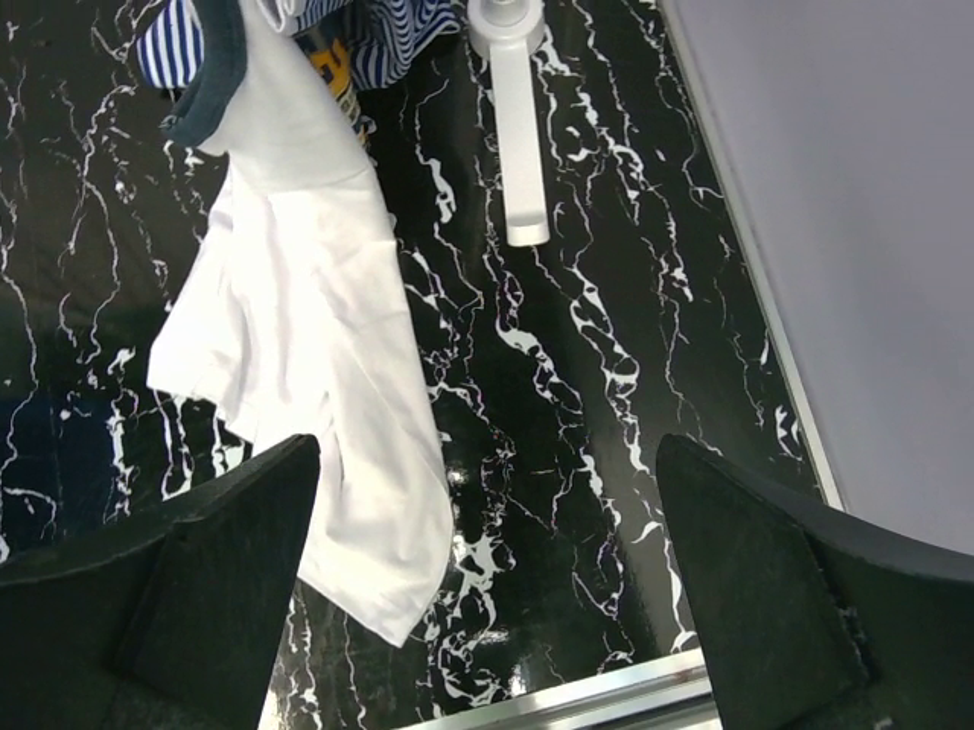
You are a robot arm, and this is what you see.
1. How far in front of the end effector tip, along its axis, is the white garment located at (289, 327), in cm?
Roughly 20.5 cm.
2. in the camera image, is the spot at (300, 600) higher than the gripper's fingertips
No.
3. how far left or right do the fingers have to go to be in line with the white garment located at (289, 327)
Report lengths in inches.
It comes to 5.4 in to the left.
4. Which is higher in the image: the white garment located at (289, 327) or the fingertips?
In the image, the white garment located at (289, 327) appears higher than the fingertips.
